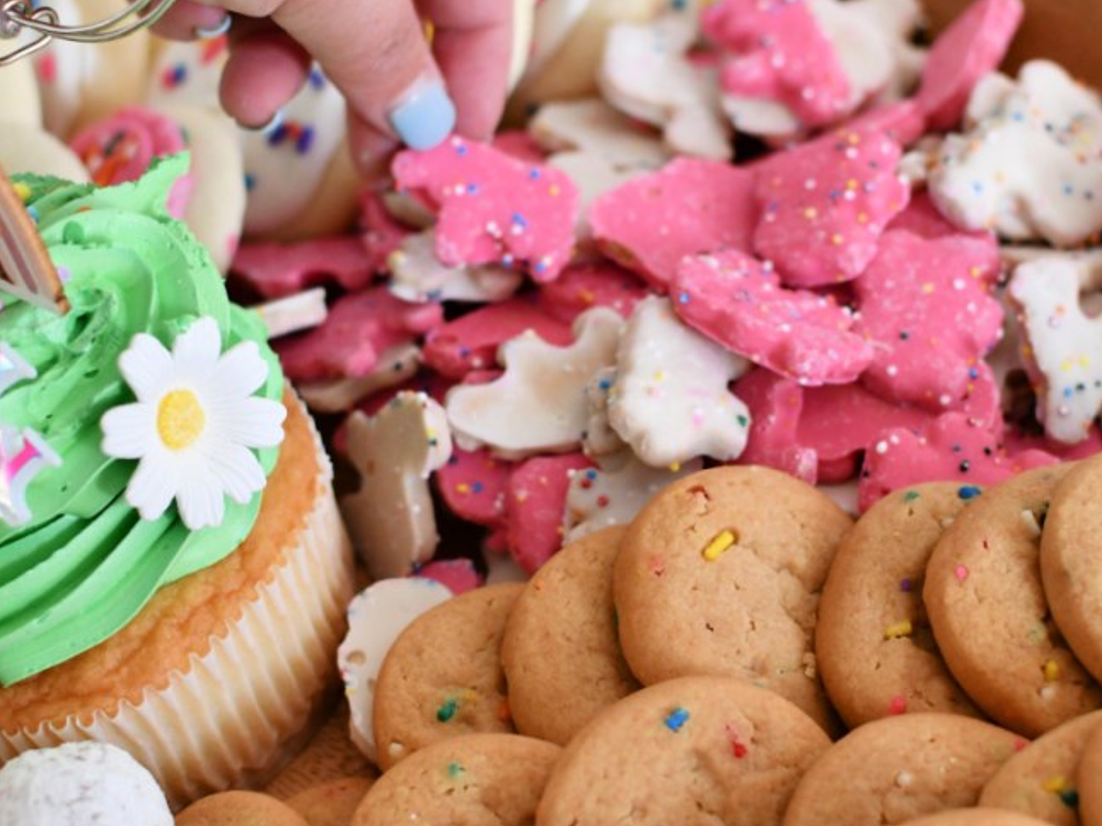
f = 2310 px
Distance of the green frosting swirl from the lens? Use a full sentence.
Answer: From the look of it, the green frosting swirl is 29.7 cm from the camera.
